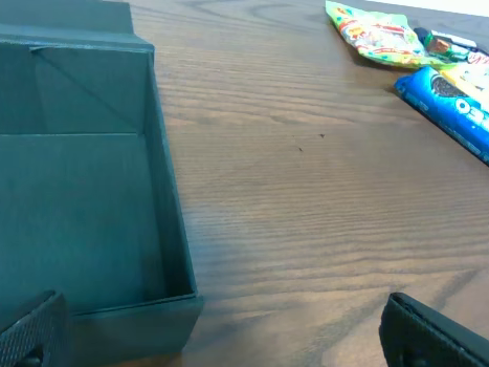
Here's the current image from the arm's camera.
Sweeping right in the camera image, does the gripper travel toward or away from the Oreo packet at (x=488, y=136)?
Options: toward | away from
toward

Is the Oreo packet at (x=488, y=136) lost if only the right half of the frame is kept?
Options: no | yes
no

